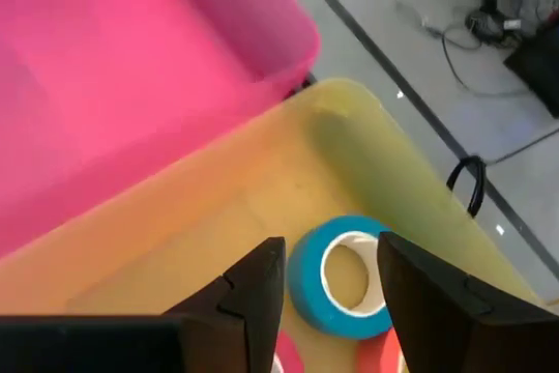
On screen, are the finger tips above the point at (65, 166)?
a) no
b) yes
a

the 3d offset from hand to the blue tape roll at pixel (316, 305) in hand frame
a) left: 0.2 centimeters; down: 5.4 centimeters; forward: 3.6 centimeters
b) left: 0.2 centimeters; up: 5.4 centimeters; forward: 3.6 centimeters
a

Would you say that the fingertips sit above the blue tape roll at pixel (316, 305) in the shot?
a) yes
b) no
a

